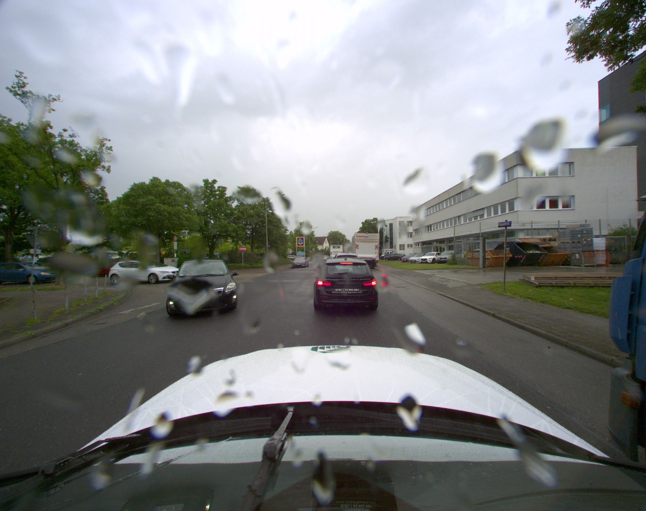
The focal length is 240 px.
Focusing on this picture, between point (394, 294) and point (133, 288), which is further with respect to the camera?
point (133, 288)

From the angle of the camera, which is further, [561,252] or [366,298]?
[561,252]

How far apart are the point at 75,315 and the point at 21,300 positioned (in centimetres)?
508

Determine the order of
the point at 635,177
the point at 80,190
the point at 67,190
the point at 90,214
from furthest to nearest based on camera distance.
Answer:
the point at 90,214 → the point at 67,190 → the point at 80,190 → the point at 635,177

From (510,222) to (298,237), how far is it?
184 ft

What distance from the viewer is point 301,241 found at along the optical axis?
62.6 metres

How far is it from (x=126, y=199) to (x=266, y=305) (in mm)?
19271

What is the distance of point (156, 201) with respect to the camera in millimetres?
19613

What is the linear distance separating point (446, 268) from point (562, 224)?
17267mm

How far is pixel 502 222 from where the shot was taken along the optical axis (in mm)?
8881

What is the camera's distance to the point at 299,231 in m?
72.8

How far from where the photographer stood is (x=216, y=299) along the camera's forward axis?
651cm

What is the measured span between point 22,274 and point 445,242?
5131cm

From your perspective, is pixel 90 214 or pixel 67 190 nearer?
pixel 67 190

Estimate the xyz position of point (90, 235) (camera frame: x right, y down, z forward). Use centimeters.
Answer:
(-2640, -203, 2697)

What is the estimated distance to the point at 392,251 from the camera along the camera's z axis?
71.2 meters

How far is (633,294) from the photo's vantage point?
59.6 inches

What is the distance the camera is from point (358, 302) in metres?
6.00

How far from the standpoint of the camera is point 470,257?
2237cm

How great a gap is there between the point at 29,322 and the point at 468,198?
1702 inches

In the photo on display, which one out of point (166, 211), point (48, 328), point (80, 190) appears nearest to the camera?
point (48, 328)

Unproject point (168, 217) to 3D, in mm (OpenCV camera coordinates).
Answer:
(-13534, -3077, 20542)

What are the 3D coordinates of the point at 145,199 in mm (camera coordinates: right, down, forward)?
(-14573, -4291, 19305)
